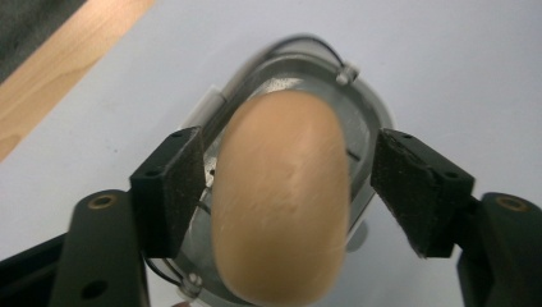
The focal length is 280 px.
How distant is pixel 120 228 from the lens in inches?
2.43

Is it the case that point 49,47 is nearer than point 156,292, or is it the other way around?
point 156,292

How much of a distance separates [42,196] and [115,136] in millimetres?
58

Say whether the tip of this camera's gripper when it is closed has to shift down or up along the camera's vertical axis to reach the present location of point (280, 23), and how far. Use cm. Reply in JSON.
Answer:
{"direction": "up", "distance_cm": 8.5}

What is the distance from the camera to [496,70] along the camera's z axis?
180 mm

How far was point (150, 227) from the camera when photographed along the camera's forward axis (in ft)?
0.240

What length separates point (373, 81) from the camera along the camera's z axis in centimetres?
18.1

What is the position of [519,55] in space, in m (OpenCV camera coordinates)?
(0.163, -0.065, 0.181)

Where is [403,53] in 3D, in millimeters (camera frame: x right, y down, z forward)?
(88, -67, 184)

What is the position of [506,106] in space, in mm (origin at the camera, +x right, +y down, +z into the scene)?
(151, -30, 176)

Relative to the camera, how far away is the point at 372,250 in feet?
0.538

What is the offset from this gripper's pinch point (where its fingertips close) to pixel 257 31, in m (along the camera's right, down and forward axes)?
(-0.014, -0.079, 0.082)

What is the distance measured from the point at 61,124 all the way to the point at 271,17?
0.518 feet

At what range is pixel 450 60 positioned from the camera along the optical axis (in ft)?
0.597

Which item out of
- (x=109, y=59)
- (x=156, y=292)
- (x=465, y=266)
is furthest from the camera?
(x=109, y=59)

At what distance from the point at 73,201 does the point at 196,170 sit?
0.425ft

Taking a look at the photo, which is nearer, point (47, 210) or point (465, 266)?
point (465, 266)

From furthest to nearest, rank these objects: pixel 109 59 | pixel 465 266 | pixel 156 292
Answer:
1. pixel 109 59
2. pixel 156 292
3. pixel 465 266

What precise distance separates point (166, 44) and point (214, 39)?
33 millimetres

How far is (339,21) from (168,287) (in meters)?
0.202

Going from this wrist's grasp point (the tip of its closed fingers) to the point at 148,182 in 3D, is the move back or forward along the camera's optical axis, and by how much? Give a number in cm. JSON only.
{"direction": "back", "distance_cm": 3.8}

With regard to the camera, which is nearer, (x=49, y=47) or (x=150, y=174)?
(x=150, y=174)

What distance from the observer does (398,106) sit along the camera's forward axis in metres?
0.178

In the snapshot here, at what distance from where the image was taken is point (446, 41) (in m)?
0.184

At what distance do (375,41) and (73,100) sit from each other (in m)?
0.206

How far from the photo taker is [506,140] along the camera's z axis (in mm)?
172

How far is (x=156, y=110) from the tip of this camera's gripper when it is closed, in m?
0.112
